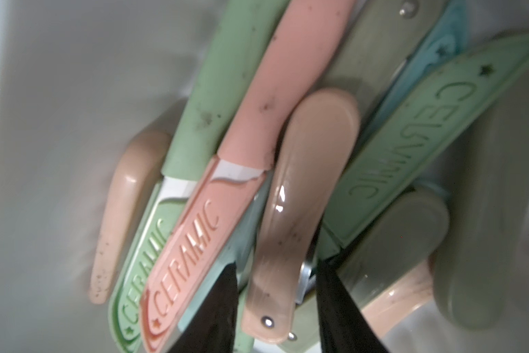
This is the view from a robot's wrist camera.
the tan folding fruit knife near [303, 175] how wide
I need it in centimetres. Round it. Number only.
2
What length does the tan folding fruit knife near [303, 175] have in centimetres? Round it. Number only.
8
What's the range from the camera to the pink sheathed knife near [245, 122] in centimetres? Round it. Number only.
7
